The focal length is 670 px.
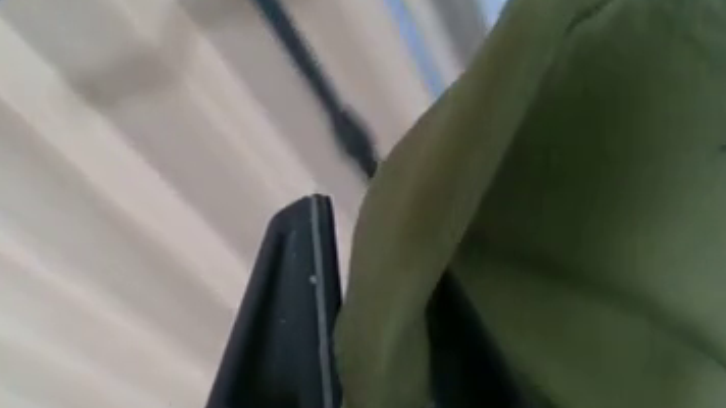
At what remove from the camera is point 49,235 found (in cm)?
97.9

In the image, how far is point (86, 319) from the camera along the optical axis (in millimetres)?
1133

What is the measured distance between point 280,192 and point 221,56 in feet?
0.963

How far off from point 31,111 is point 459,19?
1.845ft

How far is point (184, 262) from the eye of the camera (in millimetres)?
1098

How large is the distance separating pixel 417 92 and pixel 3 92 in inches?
21.22

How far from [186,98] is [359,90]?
24.4 centimetres

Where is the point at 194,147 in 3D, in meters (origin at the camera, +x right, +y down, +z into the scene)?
(-0.245, -0.080, 0.945)

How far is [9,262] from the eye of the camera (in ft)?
3.271

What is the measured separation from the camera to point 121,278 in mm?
1083

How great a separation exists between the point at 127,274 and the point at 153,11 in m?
0.474

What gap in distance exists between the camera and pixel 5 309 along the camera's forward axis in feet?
3.516

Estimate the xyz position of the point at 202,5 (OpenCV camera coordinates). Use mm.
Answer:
(-193, -235, 791)

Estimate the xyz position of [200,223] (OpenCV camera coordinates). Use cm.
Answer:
(-25.0, 3.0, 99.7)

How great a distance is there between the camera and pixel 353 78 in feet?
3.117

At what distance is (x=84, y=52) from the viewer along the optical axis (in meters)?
0.785

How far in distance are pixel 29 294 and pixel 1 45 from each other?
0.482 metres

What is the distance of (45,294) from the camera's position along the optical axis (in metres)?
1.068
